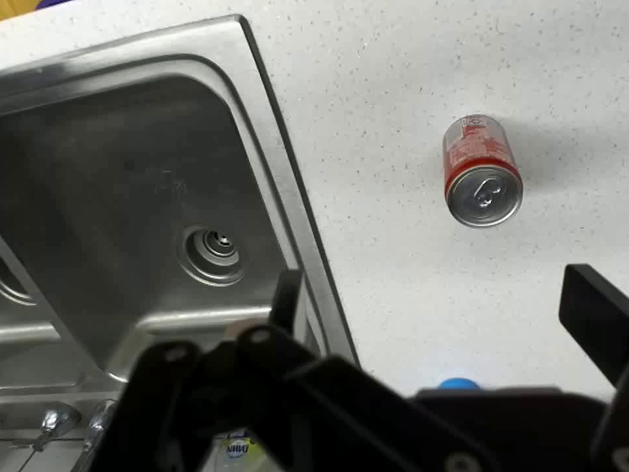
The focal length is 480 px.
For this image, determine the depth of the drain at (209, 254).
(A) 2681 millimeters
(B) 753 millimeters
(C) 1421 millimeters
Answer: B
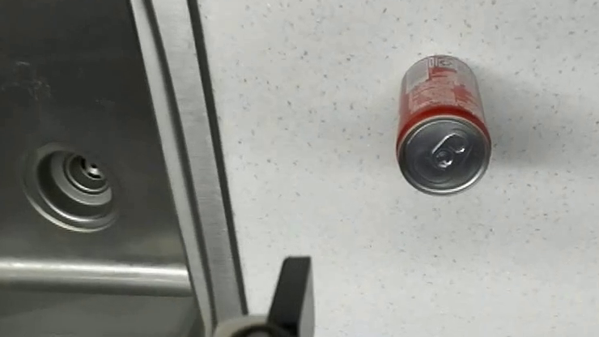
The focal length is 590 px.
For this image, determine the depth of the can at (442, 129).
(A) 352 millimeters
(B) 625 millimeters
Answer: A
